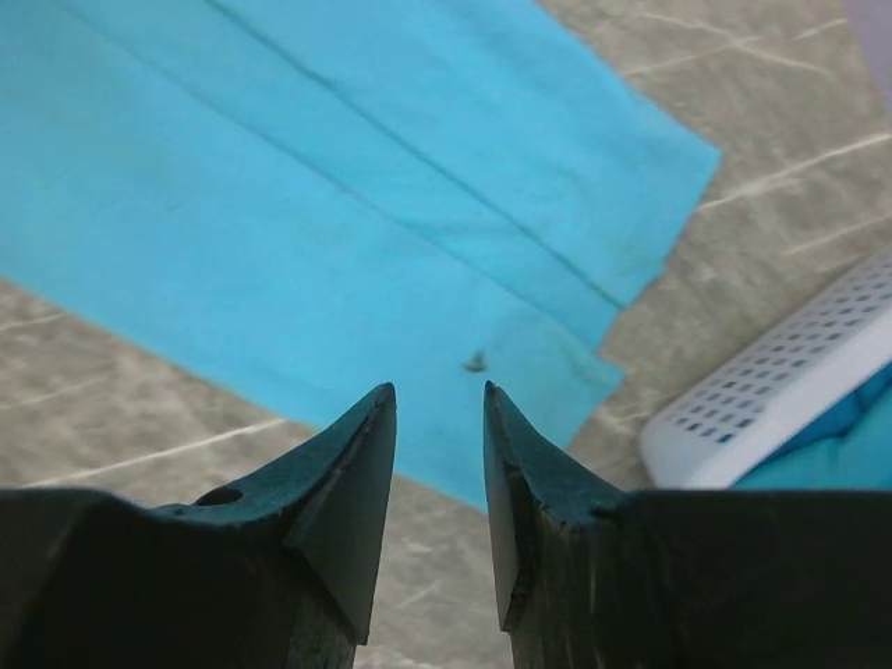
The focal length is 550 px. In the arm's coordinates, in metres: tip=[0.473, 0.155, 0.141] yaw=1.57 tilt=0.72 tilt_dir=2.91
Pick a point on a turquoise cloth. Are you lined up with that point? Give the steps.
Turquoise cloth: pixel (317, 201)
Where the gripper would land, going straight down: (398, 325)
Error right in the image ≈ -0.036 m
Error up in the image ≈ 0.059 m
Image right, in the arm's axes = (cos(yaw), sin(yaw)) = (cos(1.57), sin(1.57)) = (0.001, 1.000)
Image up, in the arm's axes = (-sin(yaw), cos(yaw)) = (-1.000, 0.001)
Move = error right × image right + error up × image up = -0.036 × (0.001, 1.000) + 0.059 × (-1.000, 0.001) = (-0.059, -0.036) m
Goal = tip + move = (0.473, 0.155) + (-0.059, -0.036) = (0.414, 0.119) m
Distance to move = √((-0.059)² + (-0.036)²) = 0.069 m
Lined up (within 0.02 m)? 0.069 ≥ 0.02, so no
